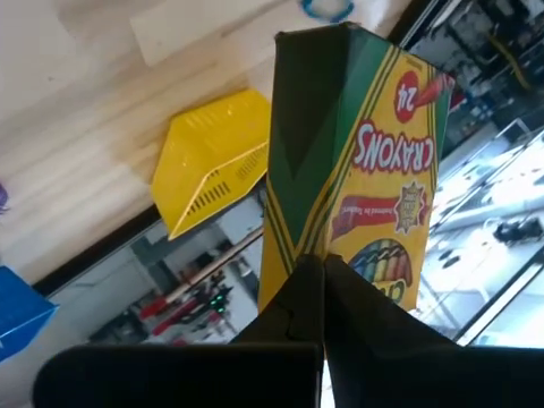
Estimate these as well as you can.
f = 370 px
Seen from the camera, of the point at column 271, row 60 and the point at column 294, row 37 the further one is the point at column 271, row 60.
Seen from the camera, of the point at column 346, row 193 and the point at column 226, row 147 the further one is the point at column 226, row 147.
Seen from the camera, of the point at column 479, row 107 and the point at column 36, row 241 the further one is the point at column 479, row 107.
